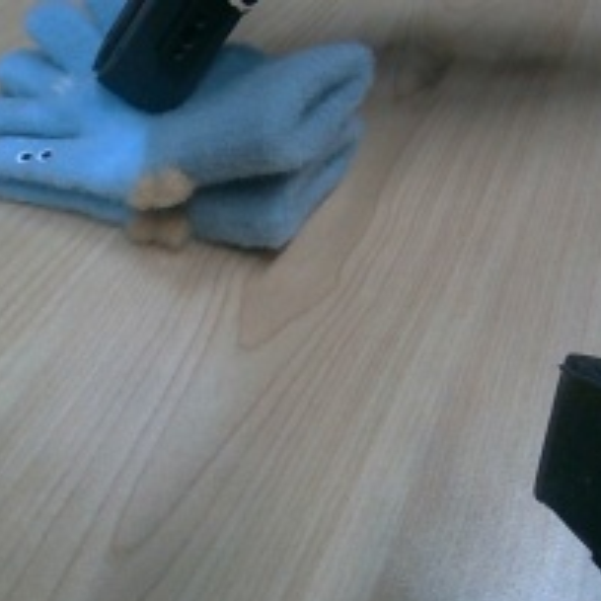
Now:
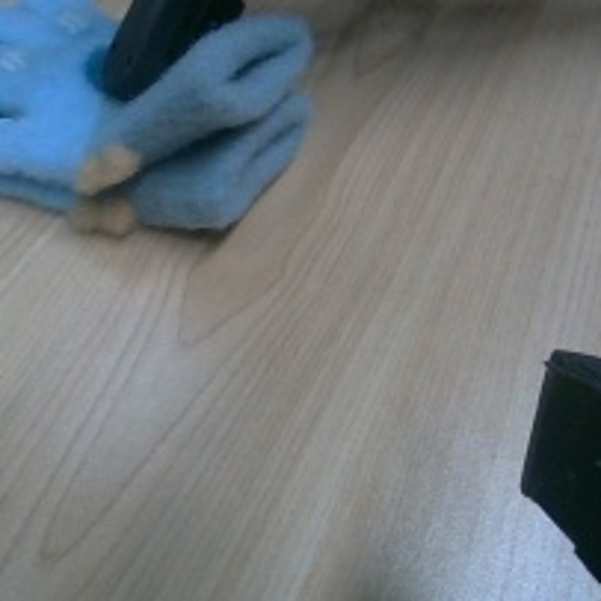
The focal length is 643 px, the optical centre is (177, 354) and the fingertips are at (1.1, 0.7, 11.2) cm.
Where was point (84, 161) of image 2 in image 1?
[140, 178]
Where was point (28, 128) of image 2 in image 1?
[84, 146]
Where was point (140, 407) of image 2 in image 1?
[204, 407]
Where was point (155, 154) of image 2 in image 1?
[214, 169]
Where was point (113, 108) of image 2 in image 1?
[169, 130]
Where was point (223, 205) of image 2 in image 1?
[280, 226]
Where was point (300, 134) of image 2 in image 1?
[350, 154]
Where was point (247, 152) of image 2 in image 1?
[303, 176]
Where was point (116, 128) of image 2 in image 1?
[173, 150]
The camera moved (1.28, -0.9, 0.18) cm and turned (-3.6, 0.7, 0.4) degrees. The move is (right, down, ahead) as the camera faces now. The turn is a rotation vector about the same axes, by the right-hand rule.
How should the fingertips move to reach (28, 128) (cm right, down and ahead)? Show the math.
In image 1: (84, 146)
Lens distortion: small
With the camera's turn undone = (84, 146) rotated by (3.6, -0.7, -0.4) degrees = (72, 101)
Shift in x = 72 − 28 = 44 px
Pixels from centre = 72 − 177 = -105 px
Depth = (focal length × move right − pixels from centre × move ahead) / shift = (643 × 1.28 − (-105) × 0.18) / 44 = (823.04 − (-18.9)) / 44 = 841.94 / 44 = 19.1 cm
Right of the camera = (x − centre x) × depth / focal length = (28 − 177) × 19.1 / 643 = -4.4 cm
Down from the camera = (y − centre y) × depth / focal length = (128 − 354) × 19.1 / 643 = -6.7 cm
Offset = (right, down, depth) − fingertips = (-4.4, -6.7, 19.1) − (1.1, 0.7, 11.2) = (-5.5, -7.4, 7.9) cm
Between the fingers? no
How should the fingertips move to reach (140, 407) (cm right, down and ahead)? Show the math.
In image 1: (204, 407)
Lens distortion: small
With the camera's turn undone = (204, 407) rotated by (3.6, -0.7, -0.4) degrees = (196, 366)
Shift in x = 196 − 140 = 56 px
Pixels from centre = 196 − 177 = 19 px
Depth = (focal length × move right − pixels from centre × move ahead) / shift = (643 × 1.28 − 19 × 0.18) / 56 = (823.04 − 3.42) / 56 = 819.62 / 56 = 14.6 cm
Right of the camera = (x − centre x) × depth / focal length = (140 − 177) × 14.6 / 643 = -0.8 cm
Down from the camera = (y − centre y) × depth / focal length = (407 − 354) × 14.6 / 643 = 1.2 cm
Offset = (right, down, depth) − fingertips = (-0.8, 1.2, 14.6) − (1.1, 0.7, 11.2) = (-1.9, 0.5, 3.4) cm
Between the fingers? no
